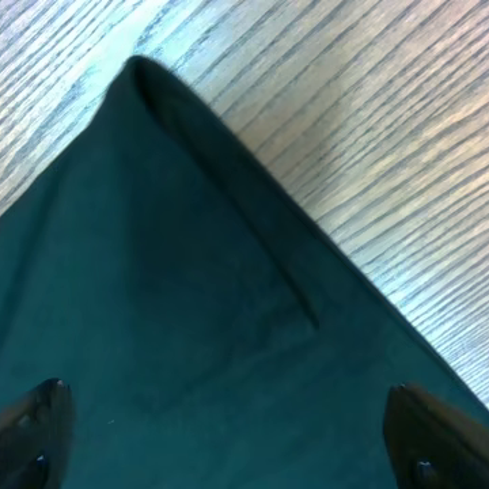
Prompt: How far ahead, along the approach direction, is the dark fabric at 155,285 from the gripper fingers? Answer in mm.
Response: Around 126 millimeters forward.

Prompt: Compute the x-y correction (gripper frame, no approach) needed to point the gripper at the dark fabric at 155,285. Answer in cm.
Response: Go 3.9 centimeters left and 4.4 centimeters down.

